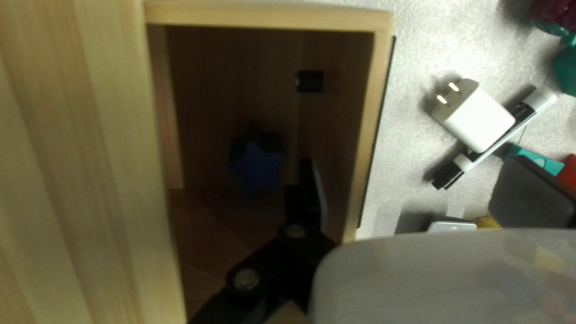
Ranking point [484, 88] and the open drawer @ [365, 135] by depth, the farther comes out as point [484, 88].
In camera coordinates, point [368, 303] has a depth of 72 mm.
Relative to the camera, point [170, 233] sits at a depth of 123 mm.
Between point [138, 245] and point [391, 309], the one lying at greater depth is point [138, 245].
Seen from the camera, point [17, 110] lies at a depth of 94 mm.
